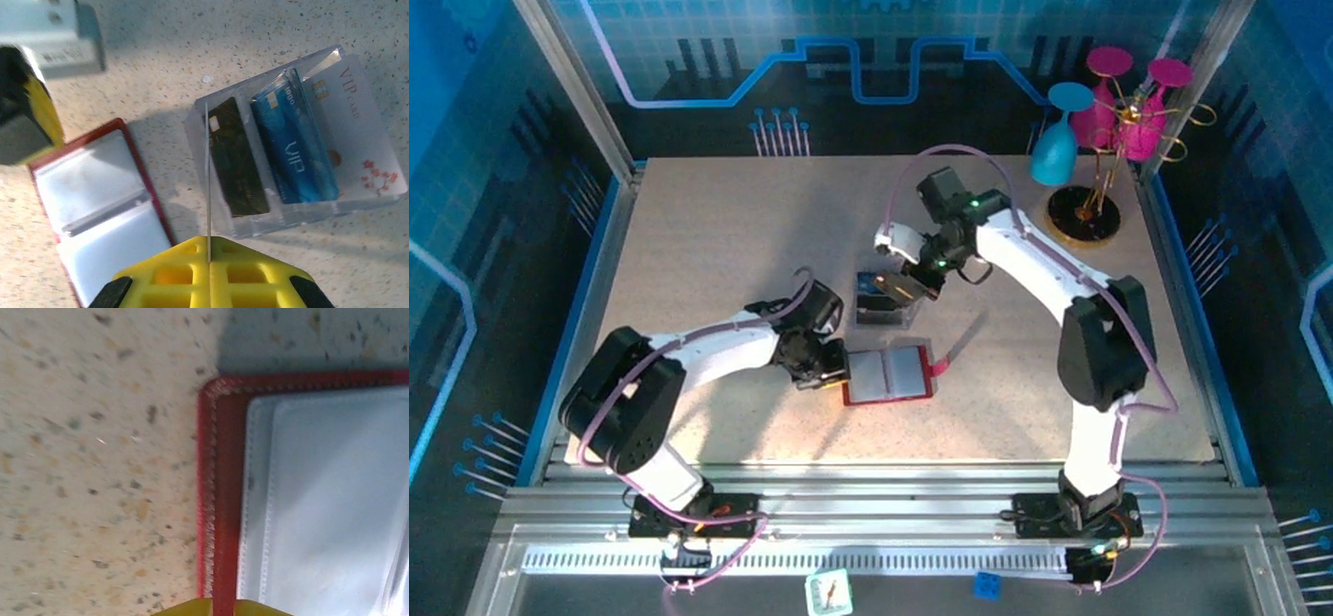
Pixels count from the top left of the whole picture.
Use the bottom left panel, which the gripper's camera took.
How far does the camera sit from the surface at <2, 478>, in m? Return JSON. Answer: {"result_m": 0.078}
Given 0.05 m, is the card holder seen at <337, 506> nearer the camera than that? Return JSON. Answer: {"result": false}
